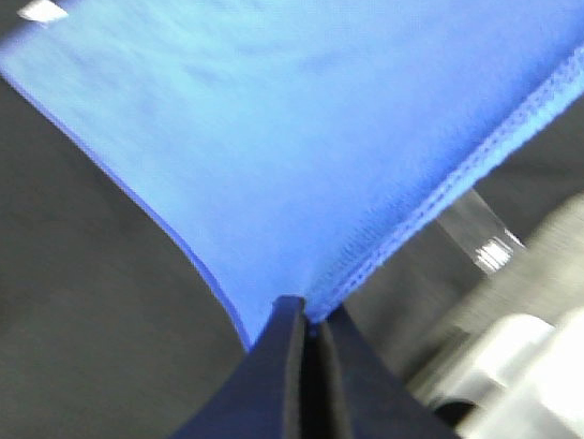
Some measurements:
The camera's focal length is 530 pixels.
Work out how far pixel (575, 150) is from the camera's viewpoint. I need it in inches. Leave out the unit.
19.8
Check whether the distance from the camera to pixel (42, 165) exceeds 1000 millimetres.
No
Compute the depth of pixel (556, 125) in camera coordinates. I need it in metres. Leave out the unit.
0.507
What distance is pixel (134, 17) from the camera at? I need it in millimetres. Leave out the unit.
494
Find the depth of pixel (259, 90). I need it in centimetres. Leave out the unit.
45.5
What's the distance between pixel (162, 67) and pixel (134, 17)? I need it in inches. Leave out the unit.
2.4
